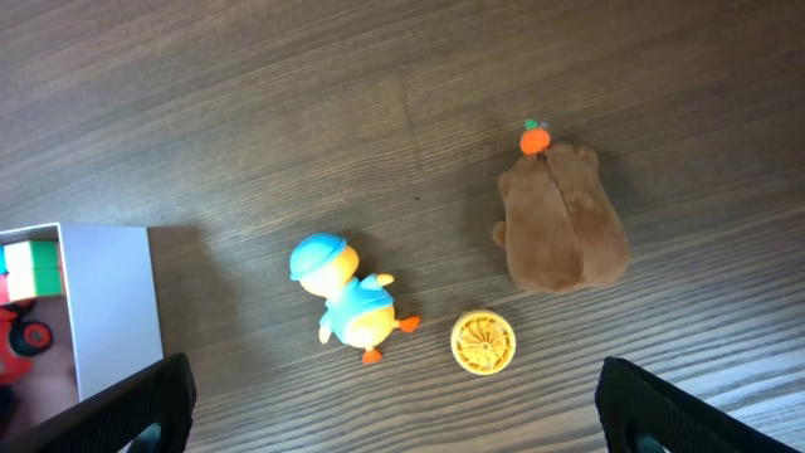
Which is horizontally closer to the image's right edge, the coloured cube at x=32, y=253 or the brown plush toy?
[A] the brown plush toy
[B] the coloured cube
A
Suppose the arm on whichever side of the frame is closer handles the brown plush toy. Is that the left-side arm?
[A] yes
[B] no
B
